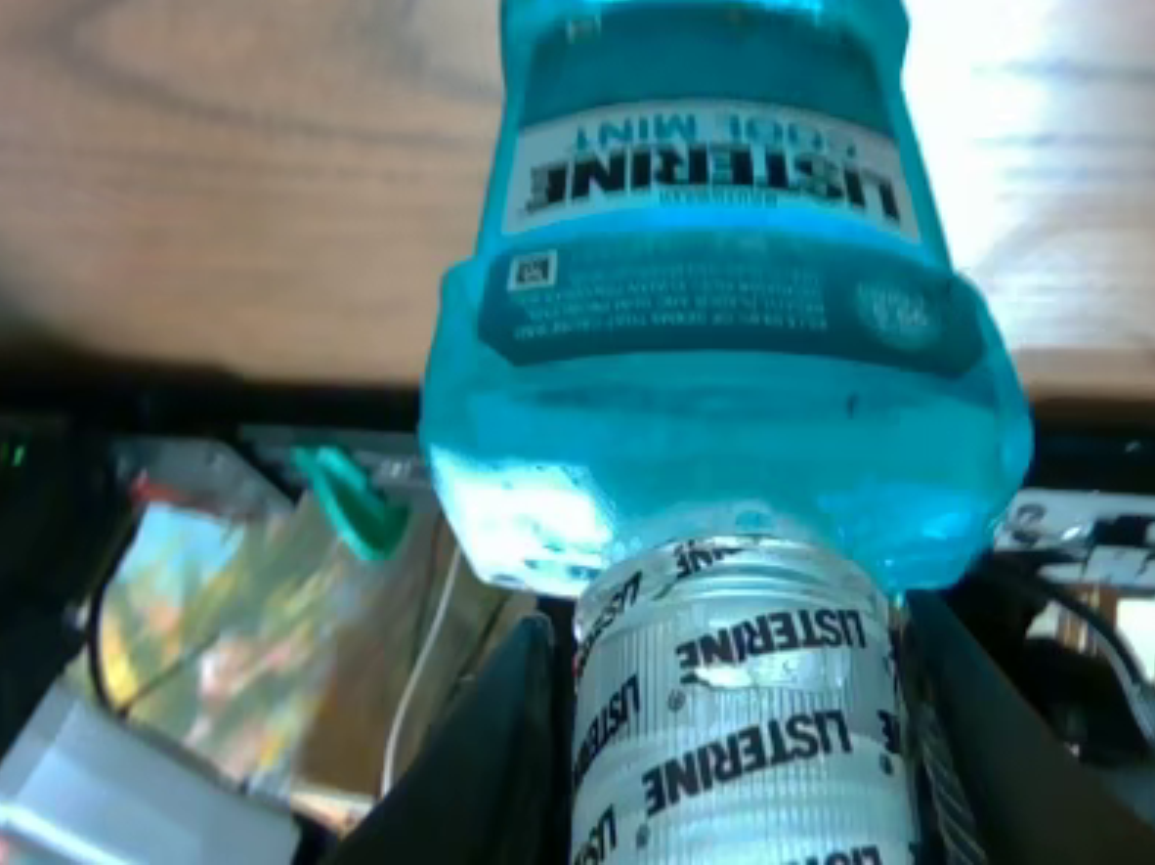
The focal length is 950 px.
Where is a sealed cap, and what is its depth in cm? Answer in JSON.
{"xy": [737, 687], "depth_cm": 7.2}
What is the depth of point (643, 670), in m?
0.07
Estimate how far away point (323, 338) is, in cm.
35.7
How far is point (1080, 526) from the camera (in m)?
0.34
